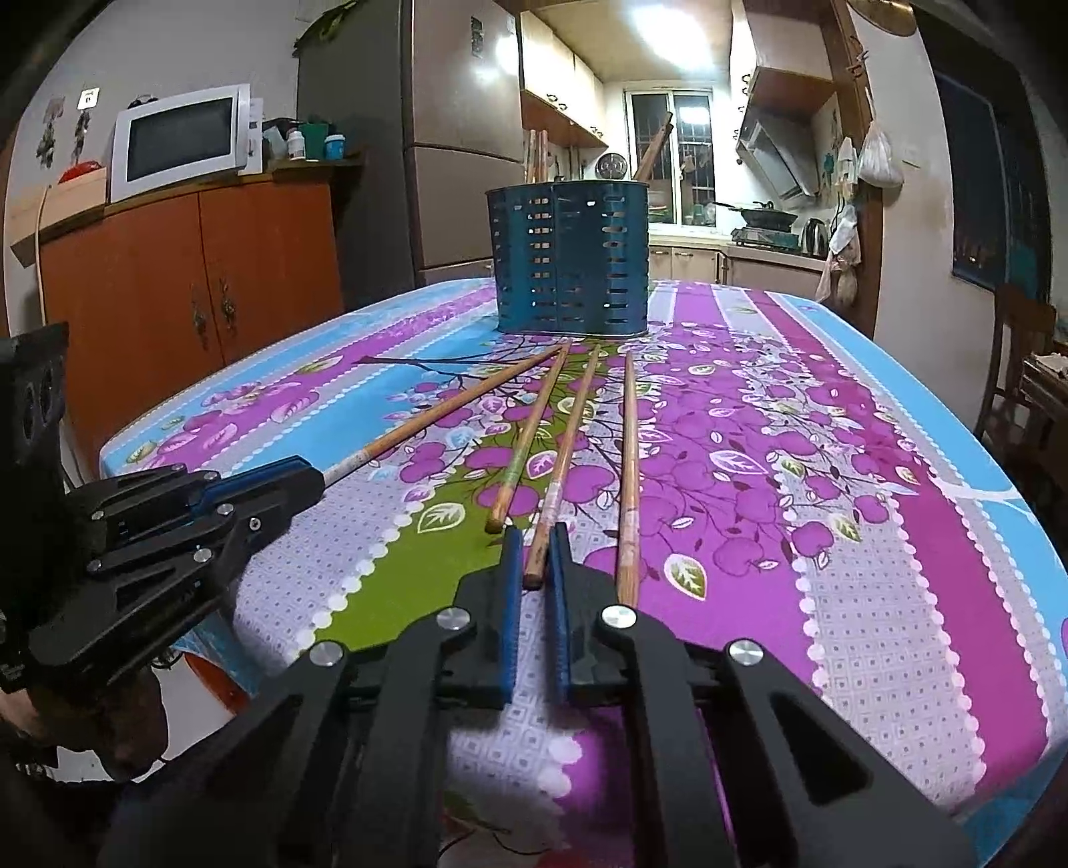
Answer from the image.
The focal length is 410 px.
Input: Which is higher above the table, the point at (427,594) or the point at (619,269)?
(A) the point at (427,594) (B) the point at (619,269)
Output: B
